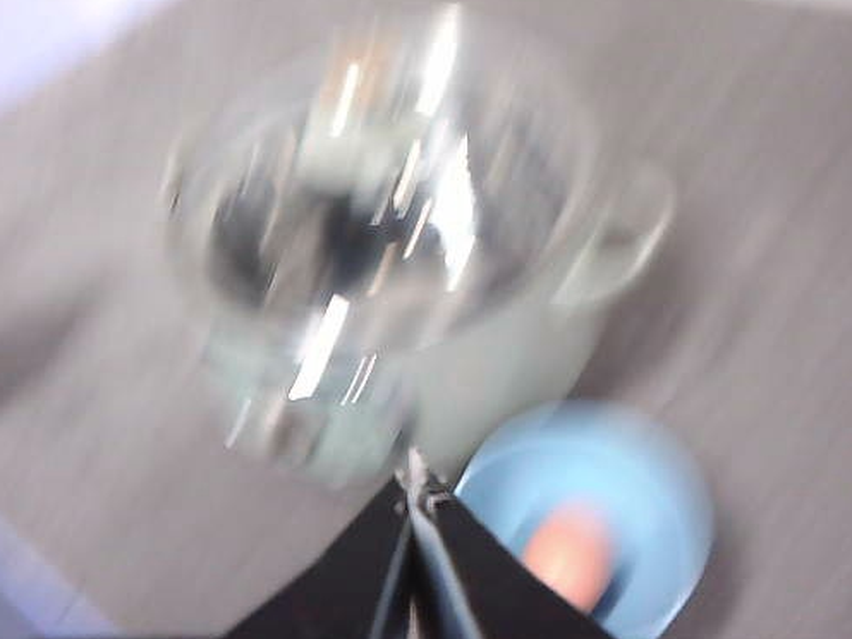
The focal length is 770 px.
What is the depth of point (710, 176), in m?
0.60
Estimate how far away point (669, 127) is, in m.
0.64
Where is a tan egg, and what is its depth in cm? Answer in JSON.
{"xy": [567, 552], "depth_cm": 37.8}
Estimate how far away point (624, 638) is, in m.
0.35
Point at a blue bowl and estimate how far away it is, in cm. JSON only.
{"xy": [595, 456], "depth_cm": 41.2}
